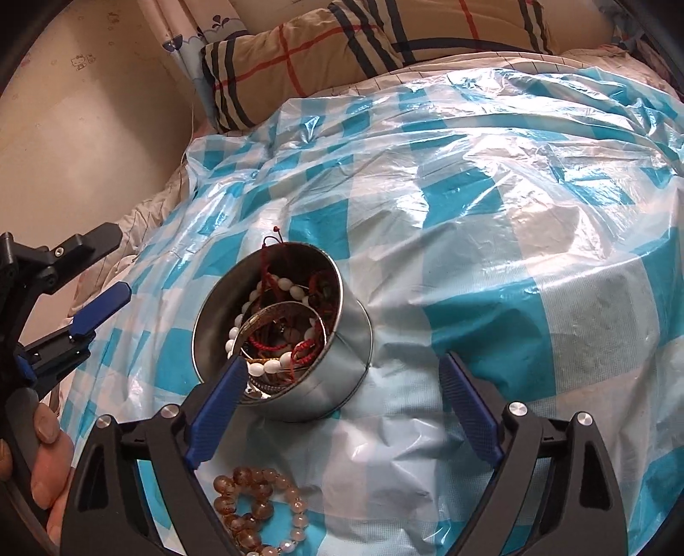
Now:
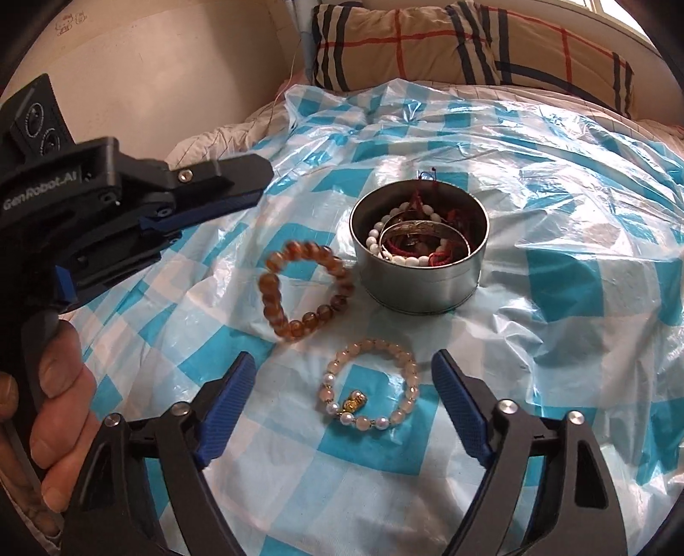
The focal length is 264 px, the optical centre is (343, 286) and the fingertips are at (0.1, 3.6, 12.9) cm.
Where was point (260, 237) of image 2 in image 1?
[155, 347]
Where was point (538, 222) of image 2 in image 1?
[444, 247]
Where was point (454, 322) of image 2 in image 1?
[335, 435]
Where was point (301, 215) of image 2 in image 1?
[182, 315]
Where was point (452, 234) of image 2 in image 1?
[312, 314]
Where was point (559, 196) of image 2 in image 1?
[476, 187]
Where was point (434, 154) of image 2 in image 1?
[311, 186]
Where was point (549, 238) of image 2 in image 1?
[462, 268]
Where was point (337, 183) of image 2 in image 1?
[212, 263]
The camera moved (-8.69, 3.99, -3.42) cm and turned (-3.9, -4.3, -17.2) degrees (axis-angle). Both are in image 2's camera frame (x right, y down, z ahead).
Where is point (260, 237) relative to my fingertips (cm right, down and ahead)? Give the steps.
Same point in image 1: (155, 347)
Lens distortion: too large to triangulate
Depth by eye ≈ 25.0 cm
Right of the camera ≈ -8.3 cm
Down from the camera ≈ -4.9 cm
From the fingertips = (right, down, depth) − fingertips = (-8.3, -4.9, 25.0) − (0.1, 3.6, 12.9) = (-8.4, -8.5, 12.1) cm
If I closed now, would that point be between the fingertips? no
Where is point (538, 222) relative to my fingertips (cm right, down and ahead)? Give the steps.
Same point in image 1: (444, 247)
Lens distortion: too large to triangulate
Depth by eye ≈ 16.6 cm
Right of the camera ≈ 15.9 cm
Down from the camera ≈ -5.2 cm
From the fingertips = (right, down, depth) − fingertips = (15.9, -5.2, 16.6) − (0.1, 3.6, 12.9) = (15.8, -8.8, 3.7) cm
If I closed now, would that point be between the fingertips? no
